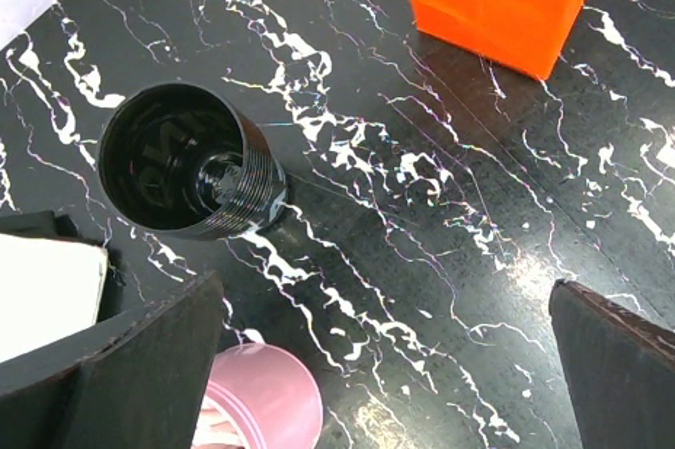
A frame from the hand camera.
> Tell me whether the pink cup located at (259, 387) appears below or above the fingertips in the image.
below
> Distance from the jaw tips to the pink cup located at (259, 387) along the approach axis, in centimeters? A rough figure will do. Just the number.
6
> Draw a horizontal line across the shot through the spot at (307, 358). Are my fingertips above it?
yes
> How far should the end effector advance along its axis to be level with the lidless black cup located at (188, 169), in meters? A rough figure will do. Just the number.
0.20
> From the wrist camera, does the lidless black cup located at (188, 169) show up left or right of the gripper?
left
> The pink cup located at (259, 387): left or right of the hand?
left
